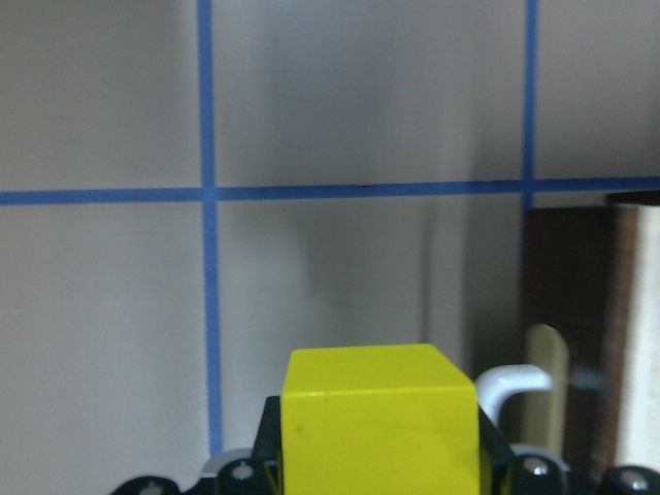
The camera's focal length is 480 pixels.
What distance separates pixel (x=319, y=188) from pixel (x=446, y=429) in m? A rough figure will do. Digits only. 0.25
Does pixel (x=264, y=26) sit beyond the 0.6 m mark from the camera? No.
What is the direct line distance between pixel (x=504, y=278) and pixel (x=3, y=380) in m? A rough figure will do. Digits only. 0.38
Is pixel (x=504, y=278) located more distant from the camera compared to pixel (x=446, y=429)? Yes.
